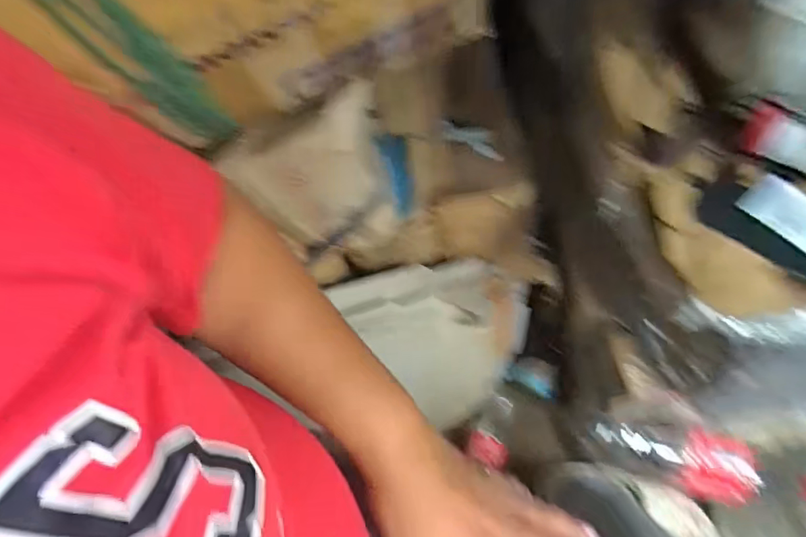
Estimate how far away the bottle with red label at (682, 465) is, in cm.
69.2
